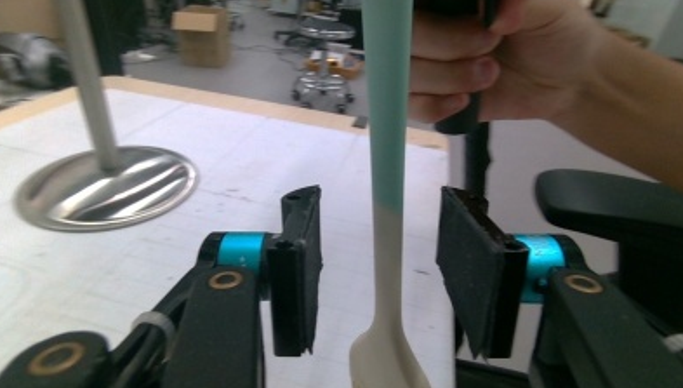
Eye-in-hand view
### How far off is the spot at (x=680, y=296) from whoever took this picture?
31.8 centimeters.

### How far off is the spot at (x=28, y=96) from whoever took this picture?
193.4 centimeters.

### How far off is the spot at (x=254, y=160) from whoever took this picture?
42.1 centimeters.

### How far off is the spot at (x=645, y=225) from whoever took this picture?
29.3 centimeters.

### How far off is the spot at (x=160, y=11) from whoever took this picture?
334.7 centimeters.

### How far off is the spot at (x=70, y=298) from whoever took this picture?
24.5 centimeters.

